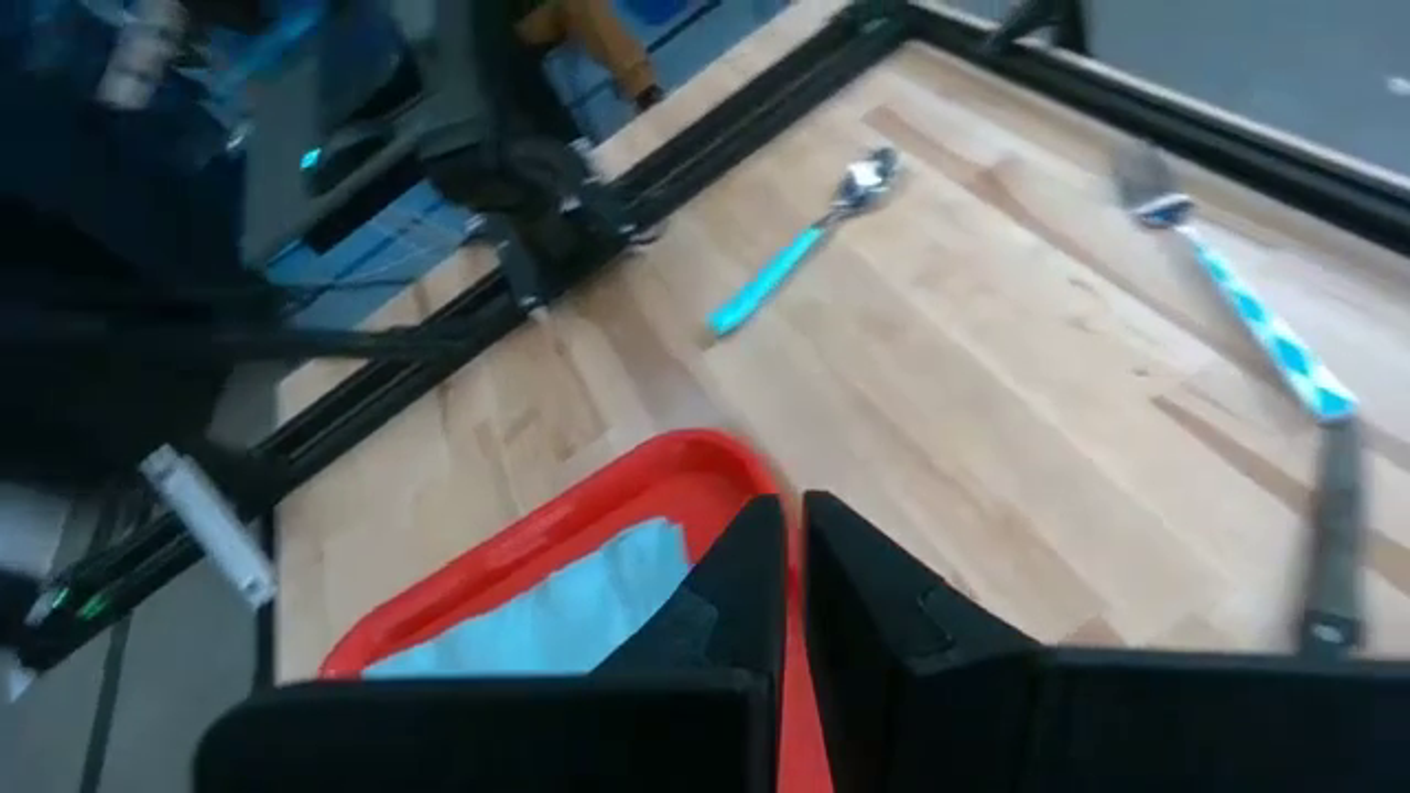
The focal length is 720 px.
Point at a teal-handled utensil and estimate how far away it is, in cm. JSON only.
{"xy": [869, 177], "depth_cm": 53.4}
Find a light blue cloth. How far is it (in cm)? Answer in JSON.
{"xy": [551, 635], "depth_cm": 43.9}
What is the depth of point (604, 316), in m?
0.607
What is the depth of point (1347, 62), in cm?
145.2
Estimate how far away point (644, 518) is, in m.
0.469
